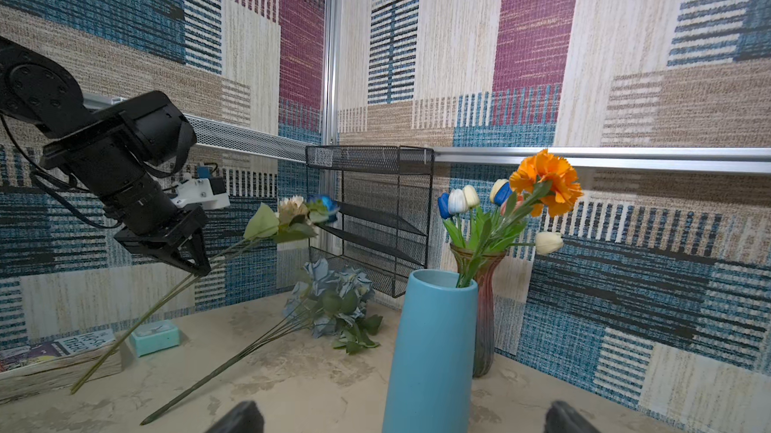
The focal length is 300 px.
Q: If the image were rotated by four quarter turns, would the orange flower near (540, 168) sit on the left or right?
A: right
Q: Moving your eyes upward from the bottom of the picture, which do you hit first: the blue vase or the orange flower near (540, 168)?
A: the blue vase
